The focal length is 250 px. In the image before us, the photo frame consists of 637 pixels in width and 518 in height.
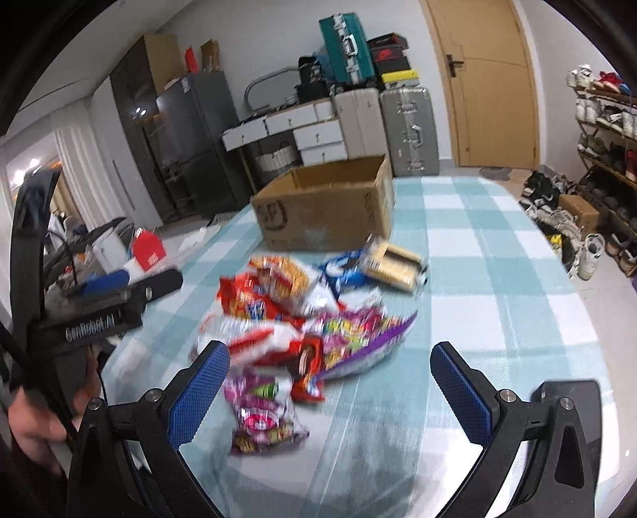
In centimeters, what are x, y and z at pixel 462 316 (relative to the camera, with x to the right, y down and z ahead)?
(13.5, 4.3, 22.0)

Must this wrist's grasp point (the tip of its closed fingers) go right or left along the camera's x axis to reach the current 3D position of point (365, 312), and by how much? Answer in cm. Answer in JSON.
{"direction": "right", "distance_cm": 3.3}

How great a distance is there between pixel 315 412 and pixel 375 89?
6.002 feet

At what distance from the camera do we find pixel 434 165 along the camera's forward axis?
1.510m

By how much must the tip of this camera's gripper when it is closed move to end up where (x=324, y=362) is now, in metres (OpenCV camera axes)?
(-0.004, 0.032, 0.055)

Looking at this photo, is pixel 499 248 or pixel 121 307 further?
pixel 499 248

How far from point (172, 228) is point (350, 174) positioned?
283.0 centimetres

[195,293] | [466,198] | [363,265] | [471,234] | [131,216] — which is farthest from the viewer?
[131,216]

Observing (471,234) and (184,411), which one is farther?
(471,234)

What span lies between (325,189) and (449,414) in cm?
28.6

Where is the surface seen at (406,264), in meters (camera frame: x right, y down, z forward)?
(0.089, -0.012, 0.270)

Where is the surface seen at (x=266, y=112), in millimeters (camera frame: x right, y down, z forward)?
(-516, -1343, 1650)

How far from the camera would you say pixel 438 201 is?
0.432m

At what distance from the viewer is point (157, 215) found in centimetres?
244.1

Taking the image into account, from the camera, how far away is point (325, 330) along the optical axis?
0.198 m

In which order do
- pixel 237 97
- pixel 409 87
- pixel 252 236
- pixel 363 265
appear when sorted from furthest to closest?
pixel 237 97 → pixel 409 87 → pixel 252 236 → pixel 363 265

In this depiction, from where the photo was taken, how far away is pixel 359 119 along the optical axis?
143.8cm

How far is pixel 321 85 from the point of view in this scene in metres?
1.386

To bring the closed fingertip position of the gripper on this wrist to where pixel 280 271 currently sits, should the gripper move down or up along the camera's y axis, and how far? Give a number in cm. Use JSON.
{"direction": "up", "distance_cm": 4.0}

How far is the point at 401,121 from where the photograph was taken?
136.8cm

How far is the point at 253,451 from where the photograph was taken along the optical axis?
16.1 centimetres

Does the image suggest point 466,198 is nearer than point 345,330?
No

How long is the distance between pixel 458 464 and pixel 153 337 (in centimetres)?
42.5

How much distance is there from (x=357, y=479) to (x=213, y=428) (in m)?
0.142

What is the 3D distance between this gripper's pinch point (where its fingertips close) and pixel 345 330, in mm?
67

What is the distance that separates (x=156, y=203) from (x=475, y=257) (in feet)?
10.520

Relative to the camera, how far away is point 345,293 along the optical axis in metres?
0.285
